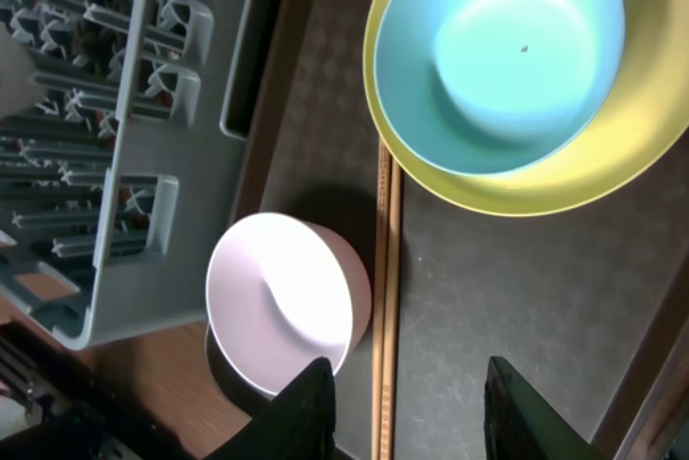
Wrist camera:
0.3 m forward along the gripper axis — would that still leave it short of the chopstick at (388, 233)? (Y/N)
N
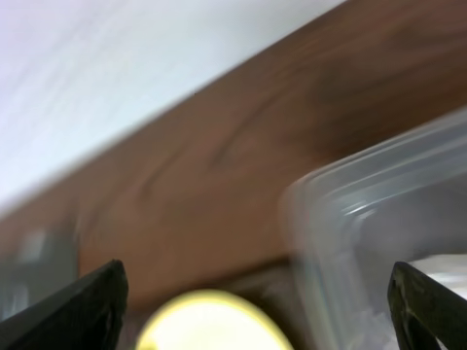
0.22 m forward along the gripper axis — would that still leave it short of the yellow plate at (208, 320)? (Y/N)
N
